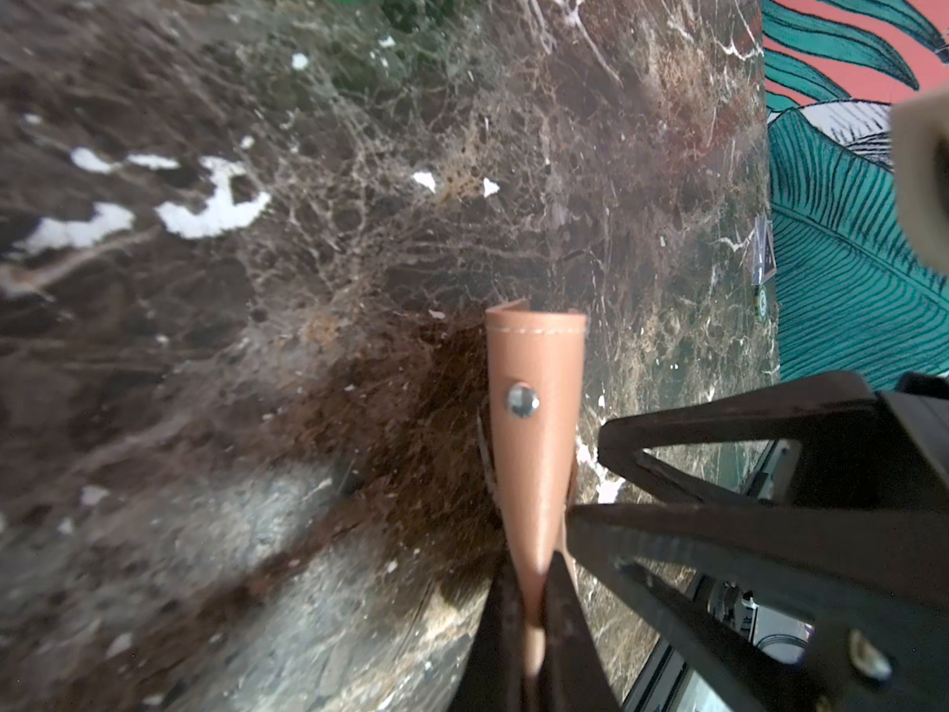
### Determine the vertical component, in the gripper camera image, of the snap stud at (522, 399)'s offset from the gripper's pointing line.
Up 0.041 meters

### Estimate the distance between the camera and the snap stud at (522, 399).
0.084 meters

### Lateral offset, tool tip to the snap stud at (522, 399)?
Left 0.002 meters

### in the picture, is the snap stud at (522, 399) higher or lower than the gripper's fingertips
Higher

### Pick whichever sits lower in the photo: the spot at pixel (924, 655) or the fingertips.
The spot at pixel (924, 655)

